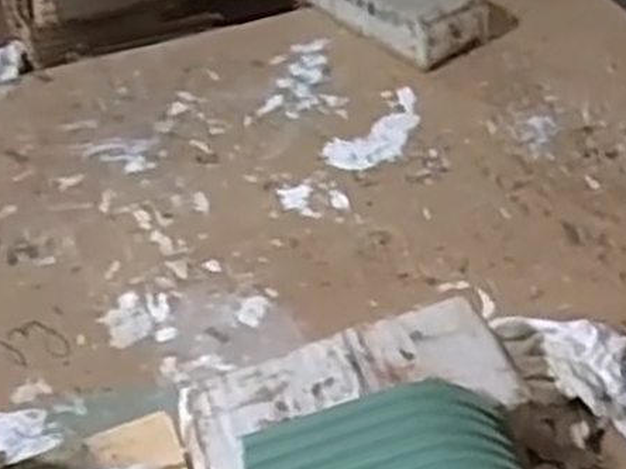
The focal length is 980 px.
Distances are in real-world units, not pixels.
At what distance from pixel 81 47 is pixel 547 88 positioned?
4.212ft

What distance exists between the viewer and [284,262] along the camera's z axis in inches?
35.77

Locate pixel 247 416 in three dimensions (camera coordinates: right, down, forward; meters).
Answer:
(-0.044, 0.123, 0.669)

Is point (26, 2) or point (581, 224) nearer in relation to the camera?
point (581, 224)

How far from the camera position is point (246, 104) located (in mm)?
1094

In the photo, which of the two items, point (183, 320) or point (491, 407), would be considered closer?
point (491, 407)

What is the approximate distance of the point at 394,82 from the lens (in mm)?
1115

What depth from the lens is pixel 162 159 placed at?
1.029 meters

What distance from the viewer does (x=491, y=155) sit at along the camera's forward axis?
3.308 ft

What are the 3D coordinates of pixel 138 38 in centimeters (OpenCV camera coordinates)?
(-38.1, -43.2, 220.0)

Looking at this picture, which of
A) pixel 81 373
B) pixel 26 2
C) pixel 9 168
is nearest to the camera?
pixel 81 373

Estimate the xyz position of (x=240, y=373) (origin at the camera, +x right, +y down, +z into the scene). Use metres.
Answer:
(-0.050, 0.098, 0.697)

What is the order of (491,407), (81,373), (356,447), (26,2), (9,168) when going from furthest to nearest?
(26,2)
(9,168)
(81,373)
(491,407)
(356,447)

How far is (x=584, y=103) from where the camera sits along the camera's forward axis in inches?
42.07

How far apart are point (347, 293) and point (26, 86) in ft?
1.581

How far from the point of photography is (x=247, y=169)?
3.303 ft

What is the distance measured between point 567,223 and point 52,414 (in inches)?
19.45

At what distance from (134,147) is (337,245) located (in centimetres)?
26.8

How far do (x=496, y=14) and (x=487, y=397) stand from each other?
0.638 meters

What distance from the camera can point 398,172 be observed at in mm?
997

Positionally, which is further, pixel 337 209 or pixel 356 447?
pixel 337 209

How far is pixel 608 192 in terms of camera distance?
0.958 metres

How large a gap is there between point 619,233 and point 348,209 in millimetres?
262
